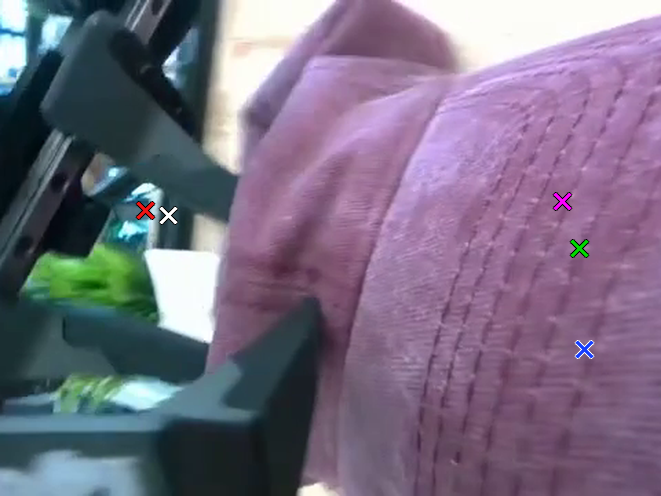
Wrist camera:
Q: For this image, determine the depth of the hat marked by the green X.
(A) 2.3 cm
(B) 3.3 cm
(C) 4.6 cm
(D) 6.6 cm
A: (D) 6.6 cm
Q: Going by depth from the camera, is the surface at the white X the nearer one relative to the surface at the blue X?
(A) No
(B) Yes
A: (A) No
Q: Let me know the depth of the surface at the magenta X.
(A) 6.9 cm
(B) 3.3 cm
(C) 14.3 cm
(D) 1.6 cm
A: (A) 6.9 cm
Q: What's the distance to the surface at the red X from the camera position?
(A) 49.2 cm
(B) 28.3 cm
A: (A) 49.2 cm
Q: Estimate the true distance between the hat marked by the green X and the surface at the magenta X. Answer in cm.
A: 0.8 cm
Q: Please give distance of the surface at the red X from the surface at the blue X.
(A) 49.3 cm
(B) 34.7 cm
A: (A) 49.3 cm
